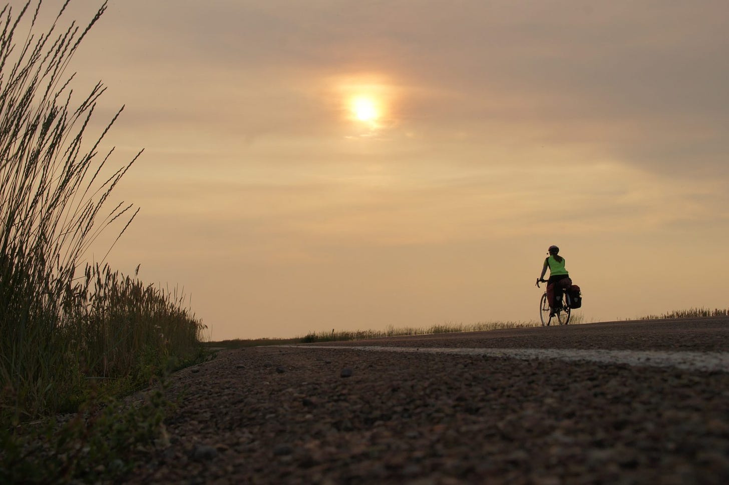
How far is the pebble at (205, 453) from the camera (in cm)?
319.9
